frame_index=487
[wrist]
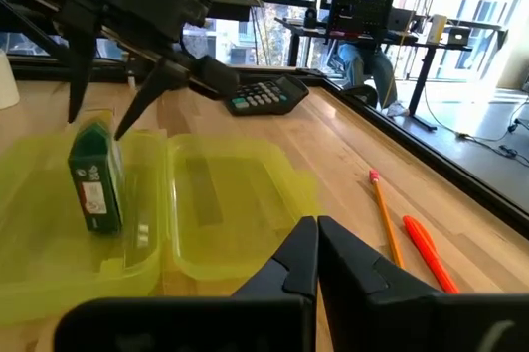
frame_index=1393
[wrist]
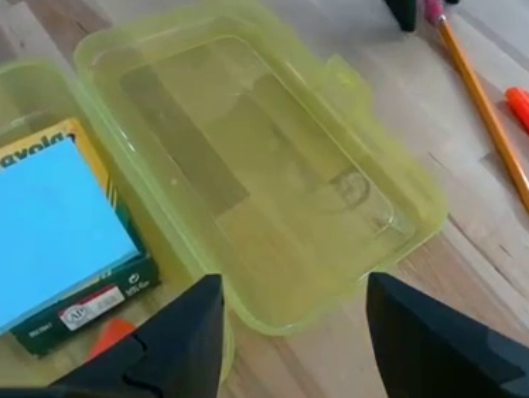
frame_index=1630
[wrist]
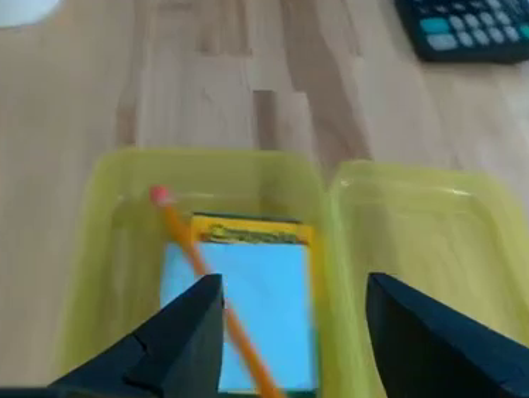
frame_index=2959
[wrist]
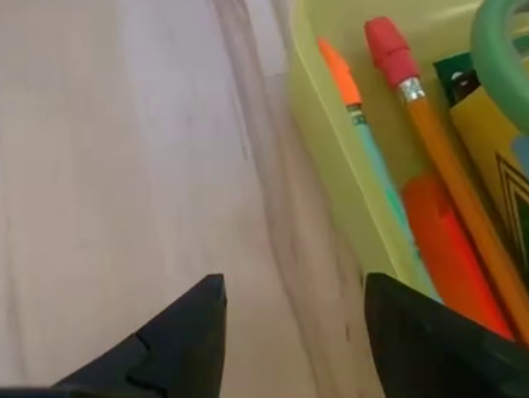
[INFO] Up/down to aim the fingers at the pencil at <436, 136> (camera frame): up
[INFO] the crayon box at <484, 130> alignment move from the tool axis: 5.1cm right and 3.3cm up
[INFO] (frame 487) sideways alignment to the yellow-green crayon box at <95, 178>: 15.9cm left
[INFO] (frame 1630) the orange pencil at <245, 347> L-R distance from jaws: 1.6cm left
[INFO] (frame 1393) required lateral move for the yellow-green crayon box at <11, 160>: left
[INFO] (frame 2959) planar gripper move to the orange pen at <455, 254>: 4.3cm right and 0.2cm up
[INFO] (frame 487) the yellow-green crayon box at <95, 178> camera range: 24.8cm
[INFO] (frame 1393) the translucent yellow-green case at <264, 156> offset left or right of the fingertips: 0.6cm left
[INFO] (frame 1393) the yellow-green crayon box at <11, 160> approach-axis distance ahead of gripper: 14.5cm
